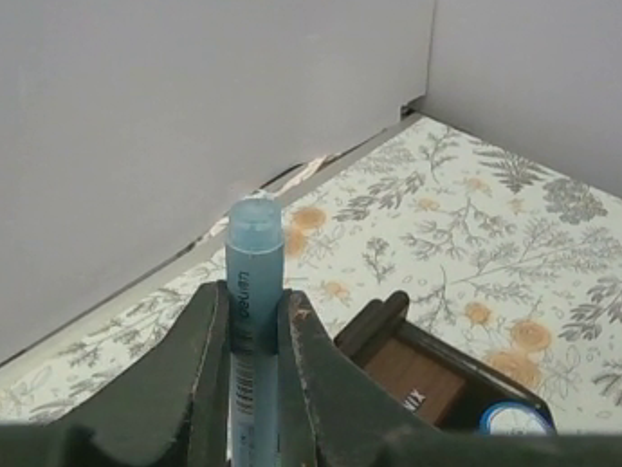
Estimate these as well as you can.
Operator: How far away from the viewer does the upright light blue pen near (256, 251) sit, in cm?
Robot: It's about 13.8 cm away.
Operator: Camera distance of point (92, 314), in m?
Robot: That's 0.524 m.
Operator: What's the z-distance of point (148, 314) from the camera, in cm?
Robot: Point (148, 314) sits about 51.2 cm away.
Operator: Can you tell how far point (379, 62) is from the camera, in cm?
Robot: It's 70.7 cm away.
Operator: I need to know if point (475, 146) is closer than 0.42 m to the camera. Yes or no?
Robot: No
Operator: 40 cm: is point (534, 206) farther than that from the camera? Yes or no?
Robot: Yes
